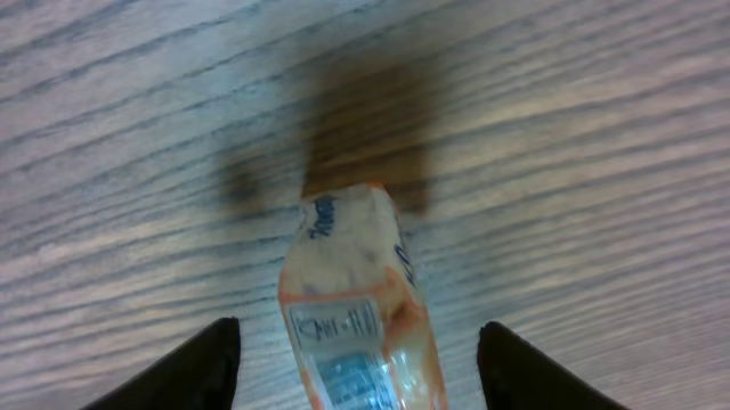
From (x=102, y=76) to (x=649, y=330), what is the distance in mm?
214

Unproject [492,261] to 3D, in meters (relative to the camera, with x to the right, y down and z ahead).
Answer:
(0.046, 0.021, 0.131)

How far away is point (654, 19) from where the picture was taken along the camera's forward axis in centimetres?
10.6

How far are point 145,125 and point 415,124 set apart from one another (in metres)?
0.079

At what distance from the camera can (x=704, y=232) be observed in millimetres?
134

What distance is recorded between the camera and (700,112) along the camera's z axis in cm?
11.7

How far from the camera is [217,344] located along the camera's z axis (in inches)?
3.16

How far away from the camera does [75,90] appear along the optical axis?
0.101m

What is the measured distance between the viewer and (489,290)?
5.37 inches

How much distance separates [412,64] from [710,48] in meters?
0.090

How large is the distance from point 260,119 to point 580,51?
3.76 inches

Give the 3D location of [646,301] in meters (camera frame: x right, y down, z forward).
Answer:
(0.112, 0.039, 0.144)

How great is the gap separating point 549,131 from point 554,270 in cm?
5.3

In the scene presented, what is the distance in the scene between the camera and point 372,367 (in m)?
0.082

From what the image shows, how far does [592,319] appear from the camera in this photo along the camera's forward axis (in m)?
0.145

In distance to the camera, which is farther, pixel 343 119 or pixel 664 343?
pixel 664 343

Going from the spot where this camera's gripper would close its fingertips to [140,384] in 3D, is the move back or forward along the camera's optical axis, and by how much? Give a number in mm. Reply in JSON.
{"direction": "back", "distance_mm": 34}

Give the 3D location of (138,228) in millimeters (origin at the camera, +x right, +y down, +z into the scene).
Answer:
(-71, 8, 117)

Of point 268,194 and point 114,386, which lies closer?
point 268,194

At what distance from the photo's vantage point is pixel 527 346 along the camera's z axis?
76 mm

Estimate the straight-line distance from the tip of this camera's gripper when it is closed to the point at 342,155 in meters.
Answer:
0.053

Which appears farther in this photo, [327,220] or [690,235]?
[690,235]

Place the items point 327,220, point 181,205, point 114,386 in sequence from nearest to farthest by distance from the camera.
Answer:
point 327,220 < point 181,205 < point 114,386

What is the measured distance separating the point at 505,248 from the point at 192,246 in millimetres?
107

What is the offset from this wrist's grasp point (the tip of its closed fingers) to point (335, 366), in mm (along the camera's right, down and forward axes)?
(-6, 2, -12)

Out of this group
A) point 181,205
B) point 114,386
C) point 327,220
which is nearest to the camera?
point 327,220

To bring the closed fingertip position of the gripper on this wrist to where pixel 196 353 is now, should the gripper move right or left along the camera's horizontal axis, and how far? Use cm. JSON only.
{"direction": "left", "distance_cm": 3.2}
